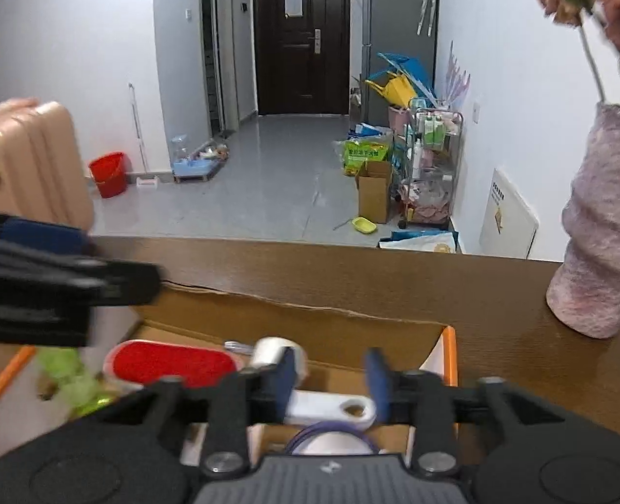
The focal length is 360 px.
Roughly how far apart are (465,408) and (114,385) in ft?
0.954

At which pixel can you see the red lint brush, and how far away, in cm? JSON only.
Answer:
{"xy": [175, 365], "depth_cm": 27.7}

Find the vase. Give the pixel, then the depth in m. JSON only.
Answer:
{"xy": [619, 230], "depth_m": 0.239}

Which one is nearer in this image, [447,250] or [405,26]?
[447,250]

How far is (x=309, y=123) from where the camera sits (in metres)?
4.080

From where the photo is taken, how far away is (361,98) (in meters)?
2.746

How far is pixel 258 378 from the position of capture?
0.100 meters

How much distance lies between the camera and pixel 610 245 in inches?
9.88

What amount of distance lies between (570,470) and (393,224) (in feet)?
6.737

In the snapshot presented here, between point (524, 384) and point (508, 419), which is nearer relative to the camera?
point (508, 419)

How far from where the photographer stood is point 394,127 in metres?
2.400

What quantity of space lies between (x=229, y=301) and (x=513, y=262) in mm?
366

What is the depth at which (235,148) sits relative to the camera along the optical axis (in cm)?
337.5

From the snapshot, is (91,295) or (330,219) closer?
(91,295)

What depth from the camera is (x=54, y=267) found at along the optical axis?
9.6 cm

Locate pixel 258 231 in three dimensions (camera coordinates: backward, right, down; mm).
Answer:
(-2077, -294, -120)

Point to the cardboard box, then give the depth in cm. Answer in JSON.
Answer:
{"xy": [312, 314], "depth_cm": 28.2}

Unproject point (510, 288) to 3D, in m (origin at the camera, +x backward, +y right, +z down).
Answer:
(-0.387, 0.240, 0.042)

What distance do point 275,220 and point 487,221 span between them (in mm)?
1267

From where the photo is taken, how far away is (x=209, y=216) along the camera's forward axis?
226.1 cm
